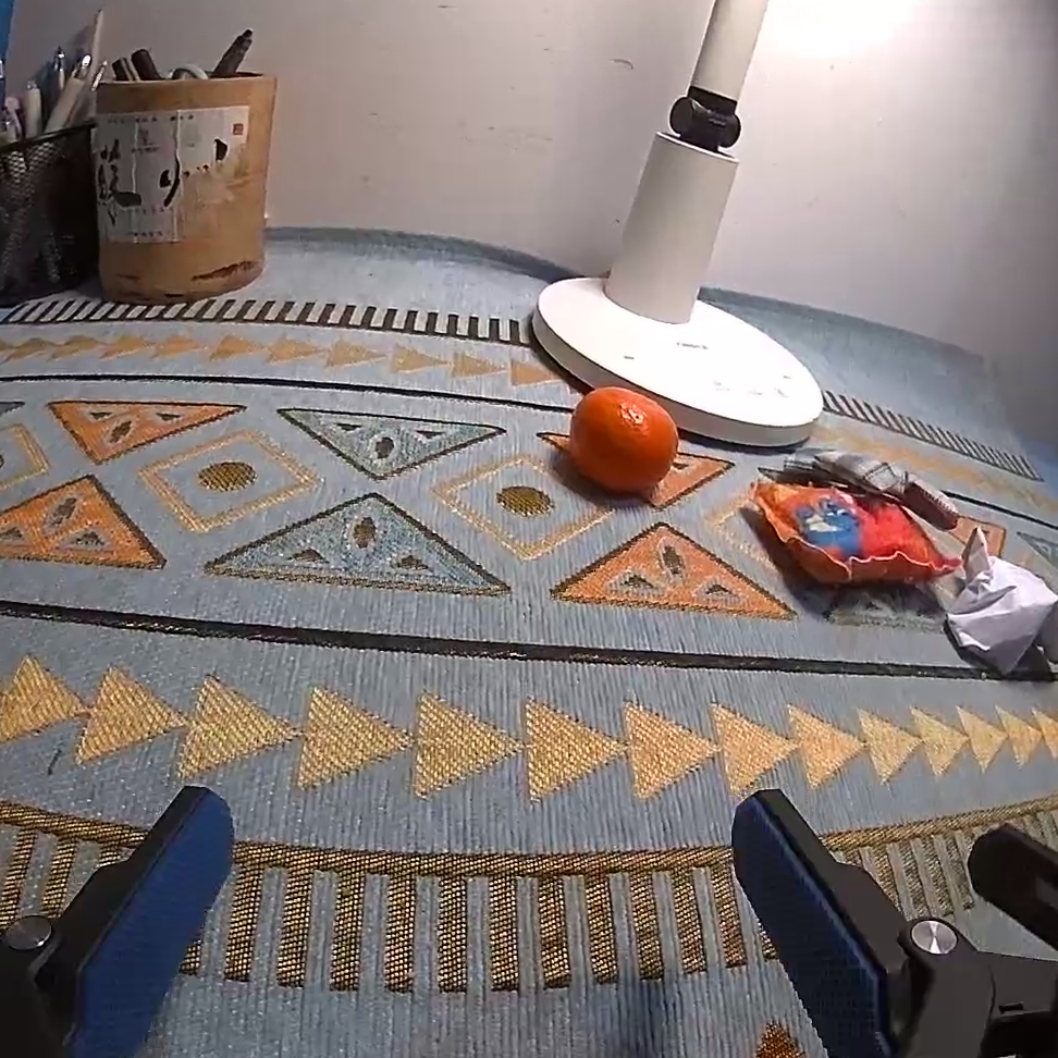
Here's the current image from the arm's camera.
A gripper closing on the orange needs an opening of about 4 centimeters.
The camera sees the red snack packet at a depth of 21 centimeters.
